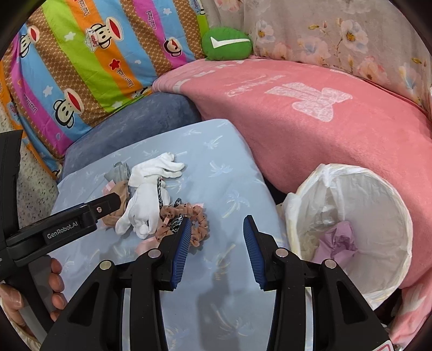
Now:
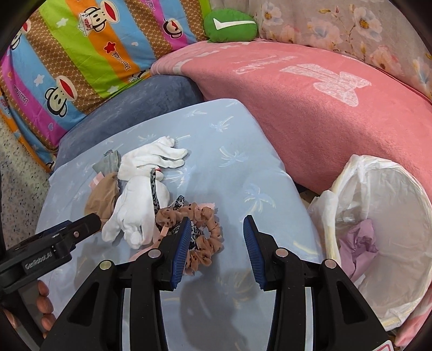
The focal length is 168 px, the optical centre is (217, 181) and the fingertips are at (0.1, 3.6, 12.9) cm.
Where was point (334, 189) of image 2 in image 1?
[297, 192]
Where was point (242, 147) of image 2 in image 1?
[228, 161]
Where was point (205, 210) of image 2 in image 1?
[196, 207]
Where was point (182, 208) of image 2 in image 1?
[179, 206]
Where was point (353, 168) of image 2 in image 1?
[318, 175]
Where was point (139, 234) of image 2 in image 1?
[146, 226]
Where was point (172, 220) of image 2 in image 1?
[172, 213]
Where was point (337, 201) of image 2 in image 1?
[301, 201]
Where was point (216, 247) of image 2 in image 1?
[203, 234]
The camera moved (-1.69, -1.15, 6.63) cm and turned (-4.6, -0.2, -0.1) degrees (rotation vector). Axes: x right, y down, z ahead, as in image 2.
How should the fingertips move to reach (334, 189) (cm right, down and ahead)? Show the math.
Match in image 1: (297, 192)
Lens distortion: too large to triangulate
Estimated depth ≈ 16.1 cm
Right of the camera ≈ 13.6 cm
Down from the camera ≈ 0.9 cm
Offset = (right, down, depth) - fingertips = (13.6, 0.9, 16.1) - (0.1, 3.6, 12.9) = (13.5, -2.7, 3.2) cm
Would the fingertips close on that exact spot? no
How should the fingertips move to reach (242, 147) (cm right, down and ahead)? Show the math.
Match in image 1: (228, 161)
Lens distortion: too large to triangulate
Estimated depth ≈ 25.4 cm
Right of the camera = (x - centre x) · depth / focal length = (242 - 217) · 25.4 / 168 = 3.8 cm
Down from the camera = (y - centre y) · depth / focal length = (147 - 181) · 25.4 / 168 = -5.1 cm
Offset = (right, down, depth) - fingertips = (3.8, -5.1, 25.4) - (0.1, 3.6, 12.9) = (3.7, -8.7, 12.5) cm
Would the fingertips close on that exact spot? no
